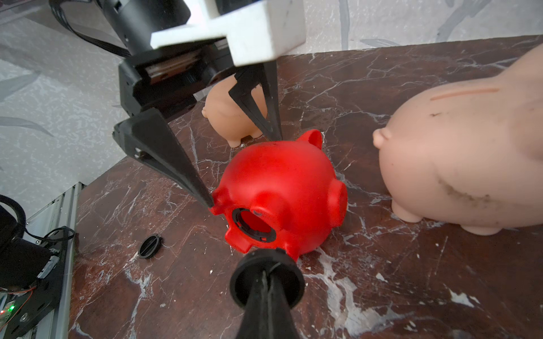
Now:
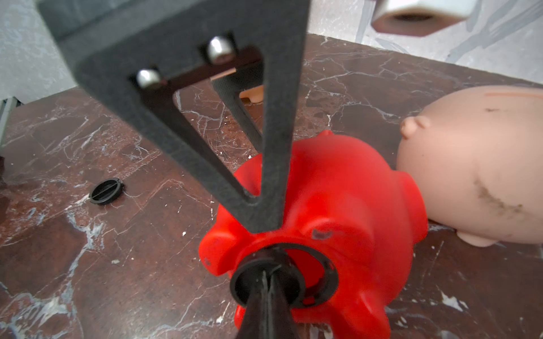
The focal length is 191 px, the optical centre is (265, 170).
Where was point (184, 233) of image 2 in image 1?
[211, 271]
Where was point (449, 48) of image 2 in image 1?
[436, 27]
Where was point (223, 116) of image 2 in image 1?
[231, 157]
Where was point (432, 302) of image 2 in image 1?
[440, 302]
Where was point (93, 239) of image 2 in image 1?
[145, 289]
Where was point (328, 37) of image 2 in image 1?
[315, 53]
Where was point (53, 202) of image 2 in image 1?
[114, 263]
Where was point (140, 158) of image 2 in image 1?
[171, 212]
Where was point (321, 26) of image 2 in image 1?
[307, 45]
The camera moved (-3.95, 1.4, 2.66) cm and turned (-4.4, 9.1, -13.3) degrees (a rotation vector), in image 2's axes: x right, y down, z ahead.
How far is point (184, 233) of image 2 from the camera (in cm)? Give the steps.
Match in image 1: (211, 271)
Lens distortion: small, but non-square pixels can throw off triangulation
Depth ≈ 19.1 cm
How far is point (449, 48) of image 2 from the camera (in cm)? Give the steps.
Match in image 1: (436, 27)
Lens distortion: small, but non-square pixels can throw off triangulation
Depth ≈ 37.8 cm
